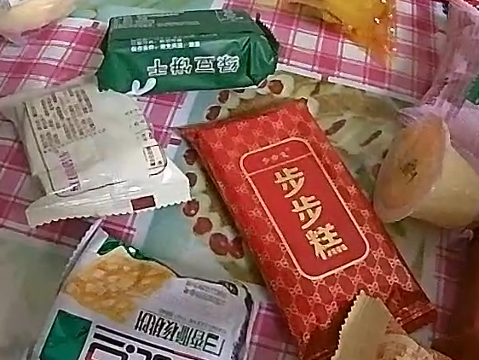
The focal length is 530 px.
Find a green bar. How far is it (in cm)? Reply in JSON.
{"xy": [187, 52], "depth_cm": 21.2}
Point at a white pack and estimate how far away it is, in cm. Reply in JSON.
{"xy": [89, 150], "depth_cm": 20.5}
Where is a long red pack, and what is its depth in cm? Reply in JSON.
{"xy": [307, 227], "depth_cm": 19.8}
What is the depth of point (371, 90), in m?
0.243
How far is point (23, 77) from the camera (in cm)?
25.0
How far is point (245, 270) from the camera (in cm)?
20.3
